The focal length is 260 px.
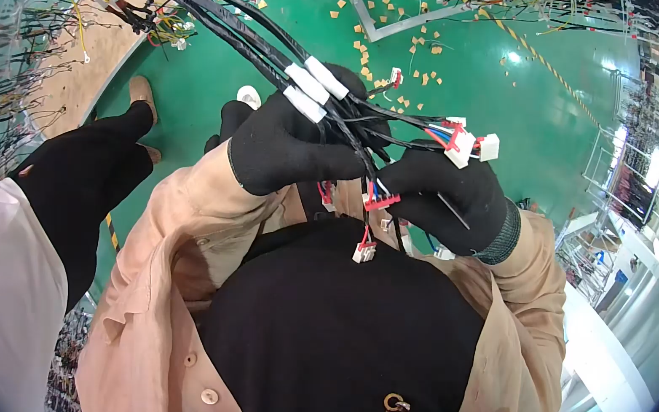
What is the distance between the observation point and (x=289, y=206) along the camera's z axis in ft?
0.97

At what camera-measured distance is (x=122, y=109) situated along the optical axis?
2.709 ft

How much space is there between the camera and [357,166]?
0.496 feet

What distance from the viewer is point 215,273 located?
0.21 meters

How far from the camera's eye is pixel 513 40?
49.77 inches

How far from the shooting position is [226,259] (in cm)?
22.0

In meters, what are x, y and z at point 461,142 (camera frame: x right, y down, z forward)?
(0.078, -0.036, 0.135)

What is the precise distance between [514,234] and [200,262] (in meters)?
0.26

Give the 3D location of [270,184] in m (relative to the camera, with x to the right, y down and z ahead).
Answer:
(-0.038, -0.014, 0.165)

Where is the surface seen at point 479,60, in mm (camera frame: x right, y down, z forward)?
(982, -914, 1275)

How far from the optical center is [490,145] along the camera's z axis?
0.461ft

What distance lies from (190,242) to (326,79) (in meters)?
0.17

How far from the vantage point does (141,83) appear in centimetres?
82.3

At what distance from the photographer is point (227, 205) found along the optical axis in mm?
179
